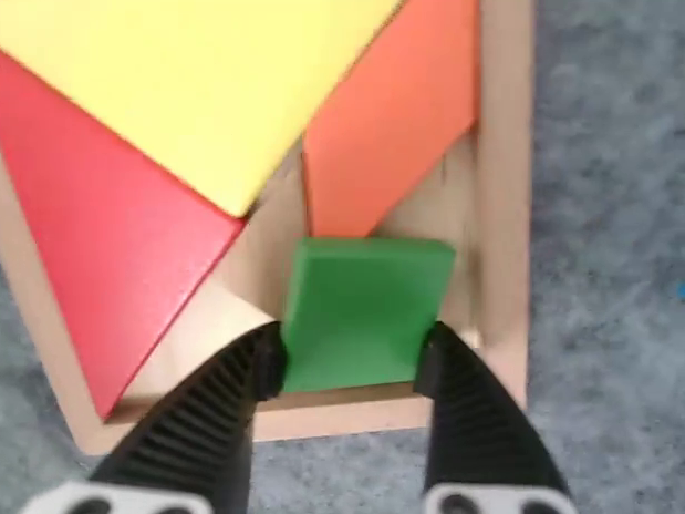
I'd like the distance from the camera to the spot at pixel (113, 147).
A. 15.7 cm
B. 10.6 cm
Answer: B
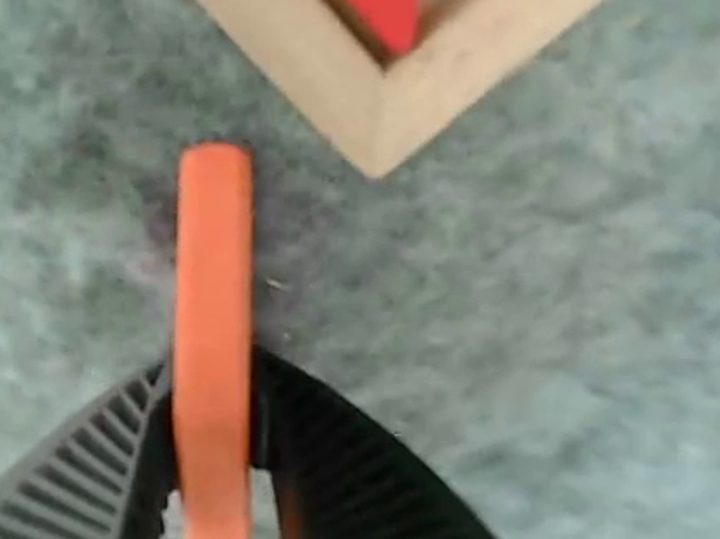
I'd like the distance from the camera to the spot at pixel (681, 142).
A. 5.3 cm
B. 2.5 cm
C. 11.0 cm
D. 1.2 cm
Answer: C
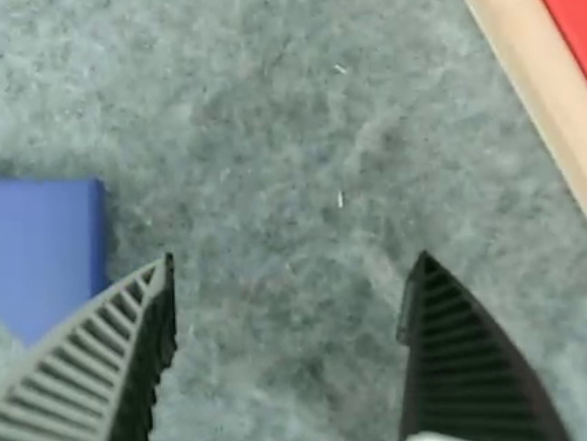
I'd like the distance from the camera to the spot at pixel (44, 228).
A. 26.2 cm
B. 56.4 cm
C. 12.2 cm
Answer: C
